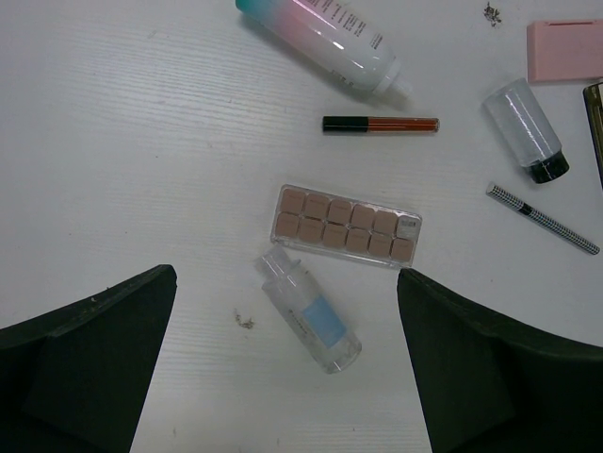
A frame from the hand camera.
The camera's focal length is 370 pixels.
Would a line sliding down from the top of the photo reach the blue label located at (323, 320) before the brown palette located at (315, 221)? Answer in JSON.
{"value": "no"}
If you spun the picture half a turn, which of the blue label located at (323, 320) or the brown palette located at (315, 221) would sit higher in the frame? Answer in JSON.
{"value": "the blue label"}
